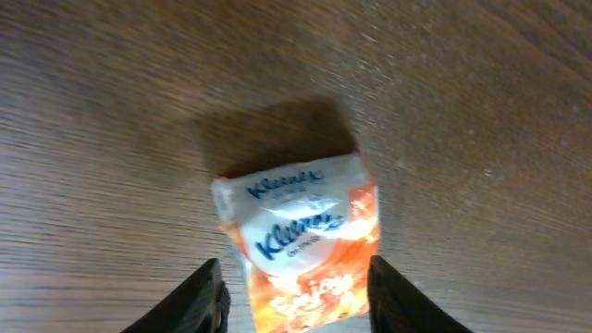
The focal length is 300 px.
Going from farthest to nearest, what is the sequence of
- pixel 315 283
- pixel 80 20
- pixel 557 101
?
pixel 557 101, pixel 315 283, pixel 80 20

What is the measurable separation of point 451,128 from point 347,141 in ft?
0.15

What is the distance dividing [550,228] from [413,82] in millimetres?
149

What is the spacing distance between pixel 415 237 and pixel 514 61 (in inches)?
3.50

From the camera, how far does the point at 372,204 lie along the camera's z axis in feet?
0.34

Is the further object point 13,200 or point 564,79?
point 564,79

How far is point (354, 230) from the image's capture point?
0.10 metres

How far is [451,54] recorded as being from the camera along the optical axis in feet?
0.34

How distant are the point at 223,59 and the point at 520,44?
10.6 cm

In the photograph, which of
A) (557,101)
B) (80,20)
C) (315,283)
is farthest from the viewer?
(557,101)

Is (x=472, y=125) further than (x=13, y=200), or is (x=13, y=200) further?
(x=472, y=125)

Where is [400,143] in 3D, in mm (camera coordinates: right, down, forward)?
(42, -9, 120)

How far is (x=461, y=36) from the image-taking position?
0.10 metres

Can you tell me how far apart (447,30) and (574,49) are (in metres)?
0.06

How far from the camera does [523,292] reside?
0.712 feet

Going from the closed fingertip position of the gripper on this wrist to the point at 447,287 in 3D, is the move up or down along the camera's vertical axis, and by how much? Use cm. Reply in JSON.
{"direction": "down", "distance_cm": 4.2}

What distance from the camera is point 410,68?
10.4 centimetres

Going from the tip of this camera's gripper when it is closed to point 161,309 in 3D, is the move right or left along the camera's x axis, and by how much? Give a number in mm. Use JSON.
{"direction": "left", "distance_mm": 28}

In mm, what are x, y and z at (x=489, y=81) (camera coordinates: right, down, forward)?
(74, -33, 114)

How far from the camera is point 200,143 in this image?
0.10 m

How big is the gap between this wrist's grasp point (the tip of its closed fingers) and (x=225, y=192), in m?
0.03

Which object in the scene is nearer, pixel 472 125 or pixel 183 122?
pixel 183 122

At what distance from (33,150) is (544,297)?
0.32 metres

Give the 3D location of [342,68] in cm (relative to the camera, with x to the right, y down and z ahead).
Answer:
(1.5, -3.2, 9.8)

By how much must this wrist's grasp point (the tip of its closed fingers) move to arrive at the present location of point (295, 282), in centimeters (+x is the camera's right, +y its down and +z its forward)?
(0.1, 0.5, 0.6)

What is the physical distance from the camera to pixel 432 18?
0.315 feet

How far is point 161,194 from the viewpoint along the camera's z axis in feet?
0.35
